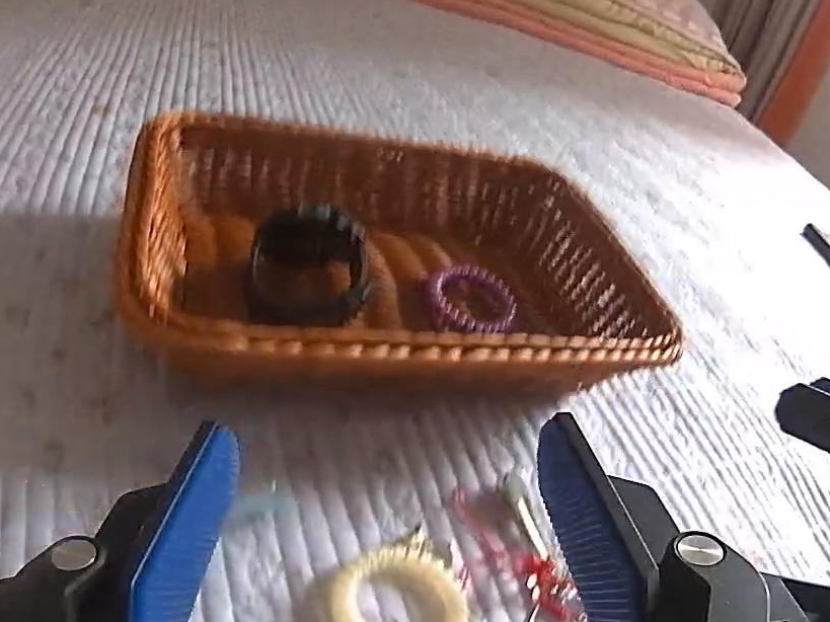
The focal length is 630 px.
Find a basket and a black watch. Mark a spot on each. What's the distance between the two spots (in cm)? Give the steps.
Basket: pixel (207, 173), depth ≈ 35.5 cm
Black watch: pixel (297, 238), depth ≈ 30.2 cm
Gap across the image ≈ 7.6 cm
Depth gap = 35.5 - 30.2 = 5.3 cm
Total distance = √(gap across the image² + depth gap²) = √(7.6² + 5.3²) = 9.3 cm
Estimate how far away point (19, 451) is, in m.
0.21
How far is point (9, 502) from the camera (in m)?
0.20
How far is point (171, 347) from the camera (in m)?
0.22
